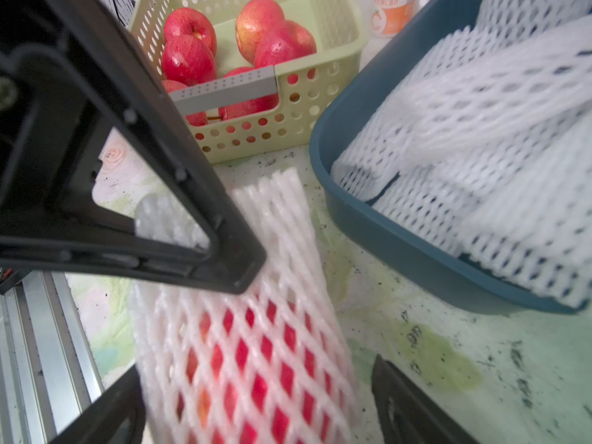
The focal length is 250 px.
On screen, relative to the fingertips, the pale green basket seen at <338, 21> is higher.
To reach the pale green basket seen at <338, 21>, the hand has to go right.
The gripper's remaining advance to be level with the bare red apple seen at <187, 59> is 10 inches.
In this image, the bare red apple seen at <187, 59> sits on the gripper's left.
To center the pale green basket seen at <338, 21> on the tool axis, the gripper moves 2 inches right and 5 inches up.
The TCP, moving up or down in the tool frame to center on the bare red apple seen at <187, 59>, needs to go 5 inches up.
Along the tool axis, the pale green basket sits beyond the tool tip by 8 inches.
